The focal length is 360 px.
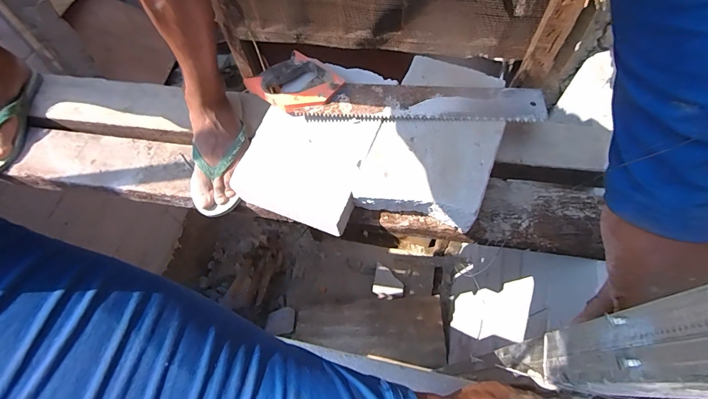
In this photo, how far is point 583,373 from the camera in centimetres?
21.0

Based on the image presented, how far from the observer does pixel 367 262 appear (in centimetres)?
257.7

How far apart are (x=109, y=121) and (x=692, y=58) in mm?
883

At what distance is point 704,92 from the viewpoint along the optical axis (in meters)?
0.18

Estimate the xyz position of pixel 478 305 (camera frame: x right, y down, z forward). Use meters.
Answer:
(0.707, 0.601, 2.061)

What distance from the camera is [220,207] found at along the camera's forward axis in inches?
25.55

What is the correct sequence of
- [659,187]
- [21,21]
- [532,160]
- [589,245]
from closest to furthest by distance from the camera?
[659,187] < [589,245] < [532,160] < [21,21]

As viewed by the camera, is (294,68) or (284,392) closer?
(284,392)

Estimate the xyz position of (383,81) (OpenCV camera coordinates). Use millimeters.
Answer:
(54, -216, 665)

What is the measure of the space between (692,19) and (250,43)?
109.3 cm

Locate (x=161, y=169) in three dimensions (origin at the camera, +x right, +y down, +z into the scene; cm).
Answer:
(-37.8, -5.9, 71.0)

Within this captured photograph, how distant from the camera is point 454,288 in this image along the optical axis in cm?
233.9

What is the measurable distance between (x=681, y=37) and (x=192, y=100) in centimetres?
62.8

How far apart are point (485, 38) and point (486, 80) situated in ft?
1.20

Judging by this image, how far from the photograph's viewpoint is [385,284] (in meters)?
2.47

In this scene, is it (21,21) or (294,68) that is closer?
(294,68)

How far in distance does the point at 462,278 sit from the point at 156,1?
2.23 meters

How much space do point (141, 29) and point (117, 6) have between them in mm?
143

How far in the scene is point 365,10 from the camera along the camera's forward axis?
3.053 ft

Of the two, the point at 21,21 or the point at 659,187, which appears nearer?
the point at 659,187

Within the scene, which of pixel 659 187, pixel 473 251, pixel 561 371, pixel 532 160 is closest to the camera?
pixel 659 187

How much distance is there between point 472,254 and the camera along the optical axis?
6.011 ft

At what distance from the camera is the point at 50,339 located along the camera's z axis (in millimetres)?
117
